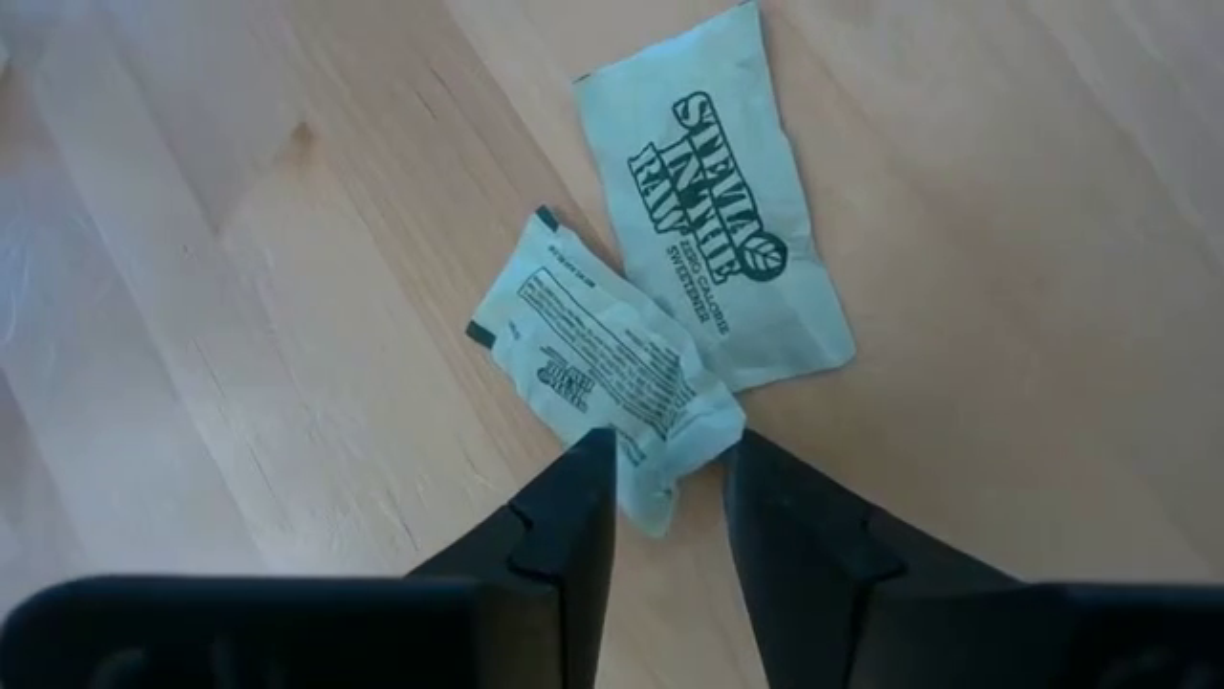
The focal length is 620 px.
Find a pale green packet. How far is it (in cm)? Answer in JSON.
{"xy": [708, 203], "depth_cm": 9.8}
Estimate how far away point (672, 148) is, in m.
0.100
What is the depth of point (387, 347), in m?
0.140
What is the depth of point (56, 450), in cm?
22.6
